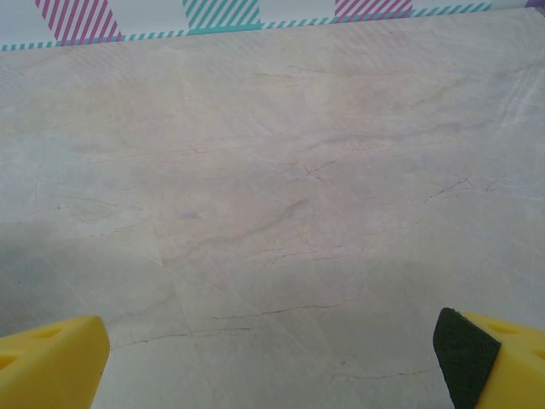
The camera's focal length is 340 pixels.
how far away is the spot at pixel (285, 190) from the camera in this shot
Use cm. The camera is 21.7 cm from the spot at pixel (285, 190).
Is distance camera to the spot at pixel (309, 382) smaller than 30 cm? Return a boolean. True
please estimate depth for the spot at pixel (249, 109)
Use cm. 27.5 cm.
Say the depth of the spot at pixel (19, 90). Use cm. 33.1 cm, roughly.
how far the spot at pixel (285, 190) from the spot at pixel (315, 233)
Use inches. The distance is about 1.5 in.
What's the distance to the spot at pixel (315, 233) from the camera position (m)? Close to 0.194 m.
